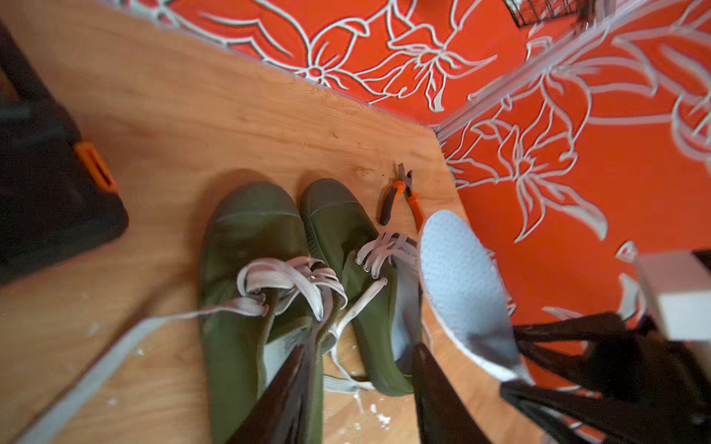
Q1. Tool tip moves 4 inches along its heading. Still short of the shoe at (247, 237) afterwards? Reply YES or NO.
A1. YES

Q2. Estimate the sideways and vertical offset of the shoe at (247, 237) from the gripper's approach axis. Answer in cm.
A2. left: 10.4 centimeters; down: 3.4 centimeters

